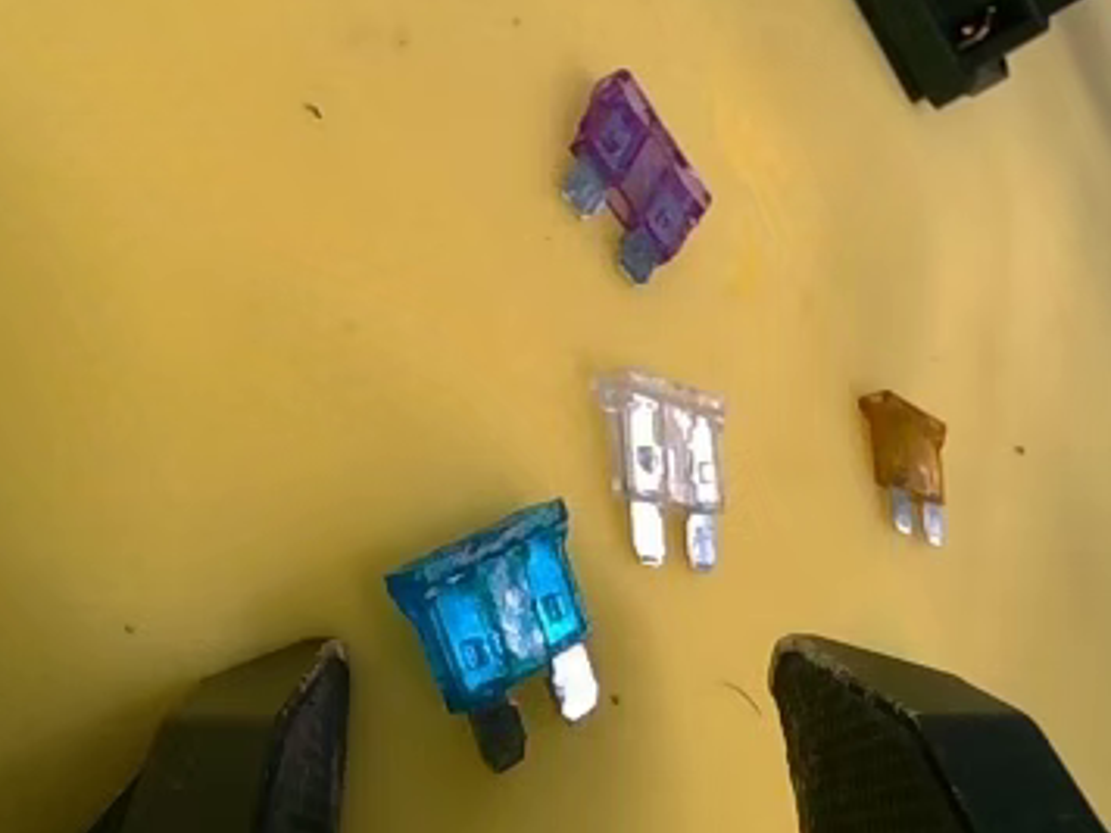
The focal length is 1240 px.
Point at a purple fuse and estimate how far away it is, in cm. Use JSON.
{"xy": [631, 170], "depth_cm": 13.7}
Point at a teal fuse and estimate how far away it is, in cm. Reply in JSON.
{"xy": [494, 603], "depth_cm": 9.9}
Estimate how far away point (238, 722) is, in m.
0.070
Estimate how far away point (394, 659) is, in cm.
9.9
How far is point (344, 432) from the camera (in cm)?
10.1
